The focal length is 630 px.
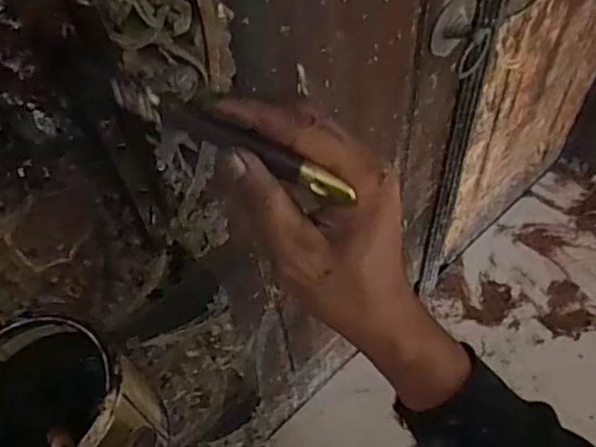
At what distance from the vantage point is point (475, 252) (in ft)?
5.36

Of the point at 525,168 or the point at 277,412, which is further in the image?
the point at 525,168

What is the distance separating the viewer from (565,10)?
3.769 feet

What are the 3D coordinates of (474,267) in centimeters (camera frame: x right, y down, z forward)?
(45.3, 11.2, 161.1)

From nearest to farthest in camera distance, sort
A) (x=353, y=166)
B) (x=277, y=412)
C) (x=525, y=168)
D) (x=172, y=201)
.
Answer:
(x=353, y=166), (x=172, y=201), (x=277, y=412), (x=525, y=168)

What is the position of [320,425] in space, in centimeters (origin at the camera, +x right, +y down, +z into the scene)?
(4.9, 44.7, 138.8)

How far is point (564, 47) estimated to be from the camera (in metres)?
1.28

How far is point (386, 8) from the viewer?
75.1 cm

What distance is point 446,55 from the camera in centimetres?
91.9

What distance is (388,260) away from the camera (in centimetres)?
33.4

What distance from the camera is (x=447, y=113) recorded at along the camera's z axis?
3.447 ft

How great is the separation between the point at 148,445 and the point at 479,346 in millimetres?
1295

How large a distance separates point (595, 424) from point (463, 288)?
16.60 inches

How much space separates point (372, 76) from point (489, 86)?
40.3 centimetres

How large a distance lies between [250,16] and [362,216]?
36.3 cm

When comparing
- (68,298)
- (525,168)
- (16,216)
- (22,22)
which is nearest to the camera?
(22,22)

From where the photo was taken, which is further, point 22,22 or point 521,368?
point 521,368

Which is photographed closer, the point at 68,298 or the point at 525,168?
the point at 68,298

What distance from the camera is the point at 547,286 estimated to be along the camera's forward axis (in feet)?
5.12

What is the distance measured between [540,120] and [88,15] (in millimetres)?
1251

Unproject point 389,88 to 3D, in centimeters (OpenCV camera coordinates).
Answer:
(12.9, -18.8, 87.7)

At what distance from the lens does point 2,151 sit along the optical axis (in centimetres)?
34.4

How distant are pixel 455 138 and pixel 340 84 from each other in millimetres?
401
